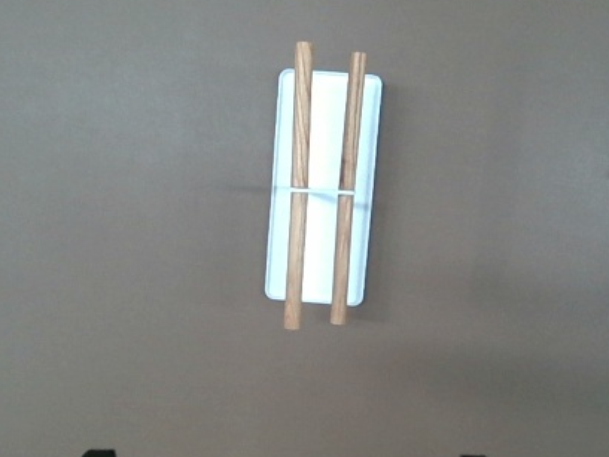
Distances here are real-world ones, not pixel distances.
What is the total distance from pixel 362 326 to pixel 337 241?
144 mm

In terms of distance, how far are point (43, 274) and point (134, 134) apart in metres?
0.19

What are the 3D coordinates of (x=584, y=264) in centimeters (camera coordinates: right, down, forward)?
(30.1, 3.8, 60.6)

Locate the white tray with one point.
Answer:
(323, 189)

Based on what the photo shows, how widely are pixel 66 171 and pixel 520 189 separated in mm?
486

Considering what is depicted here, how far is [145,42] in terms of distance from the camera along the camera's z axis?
0.62 metres

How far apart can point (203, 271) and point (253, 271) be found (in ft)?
0.18

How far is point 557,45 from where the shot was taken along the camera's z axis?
1.947 feet

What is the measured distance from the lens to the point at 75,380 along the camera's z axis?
65.2 cm

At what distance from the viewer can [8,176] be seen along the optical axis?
639 millimetres

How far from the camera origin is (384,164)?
61.3cm

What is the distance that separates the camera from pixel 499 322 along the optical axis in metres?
0.62

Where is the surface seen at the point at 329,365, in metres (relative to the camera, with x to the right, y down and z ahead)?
(0.028, 0.152, 0.632)

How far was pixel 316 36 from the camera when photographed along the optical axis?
60.9cm

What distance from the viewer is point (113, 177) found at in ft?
2.08
